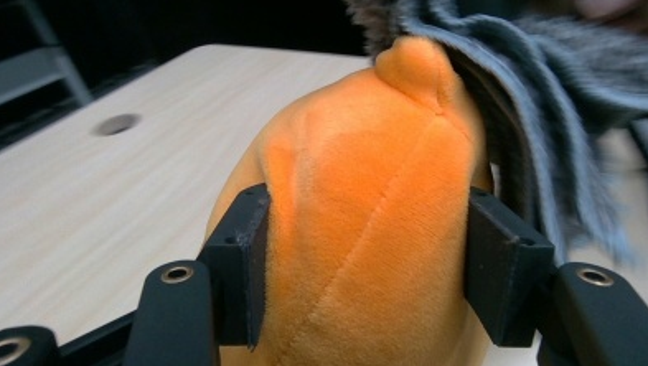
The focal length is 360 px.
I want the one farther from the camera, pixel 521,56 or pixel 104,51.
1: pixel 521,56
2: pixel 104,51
2

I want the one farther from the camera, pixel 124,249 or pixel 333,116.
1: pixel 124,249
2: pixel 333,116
1

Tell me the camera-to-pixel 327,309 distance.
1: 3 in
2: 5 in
1

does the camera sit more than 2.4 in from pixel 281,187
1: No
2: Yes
2

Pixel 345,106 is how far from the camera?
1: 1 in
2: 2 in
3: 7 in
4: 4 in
4

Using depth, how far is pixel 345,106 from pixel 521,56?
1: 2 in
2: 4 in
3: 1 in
1

